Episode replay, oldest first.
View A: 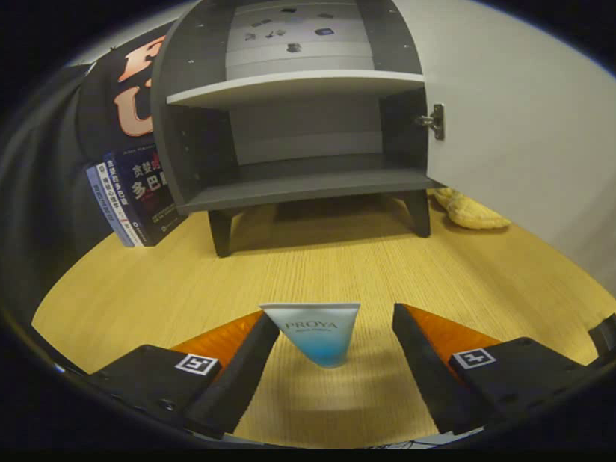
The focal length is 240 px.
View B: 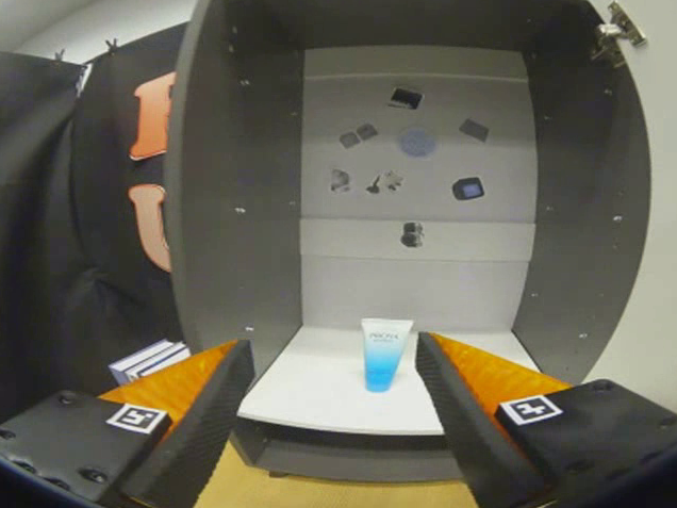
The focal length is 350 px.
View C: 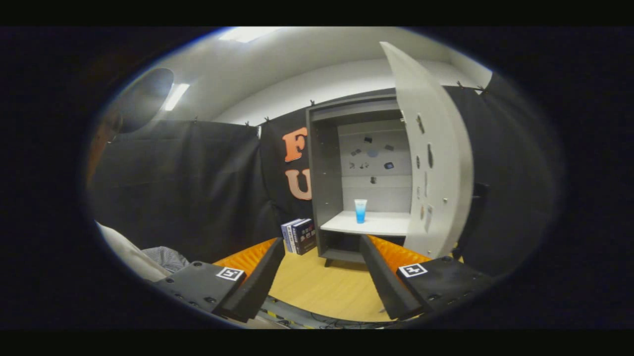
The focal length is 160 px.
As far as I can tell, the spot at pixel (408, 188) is 0.74 m from the camera.
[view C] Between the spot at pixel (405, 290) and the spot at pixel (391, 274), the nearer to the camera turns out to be the spot at pixel (405, 290).
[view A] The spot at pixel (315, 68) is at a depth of 0.53 m.
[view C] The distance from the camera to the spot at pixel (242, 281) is 0.07 m.
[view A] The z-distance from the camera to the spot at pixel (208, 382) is 0.07 m.
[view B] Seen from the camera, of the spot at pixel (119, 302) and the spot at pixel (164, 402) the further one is the spot at pixel (119, 302).
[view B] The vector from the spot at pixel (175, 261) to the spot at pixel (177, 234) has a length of 0.03 m.
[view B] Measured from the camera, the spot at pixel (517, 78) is 0.43 m away.
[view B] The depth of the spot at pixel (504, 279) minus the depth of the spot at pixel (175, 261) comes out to 0.24 m.
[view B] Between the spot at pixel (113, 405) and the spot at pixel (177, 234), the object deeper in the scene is the spot at pixel (177, 234).
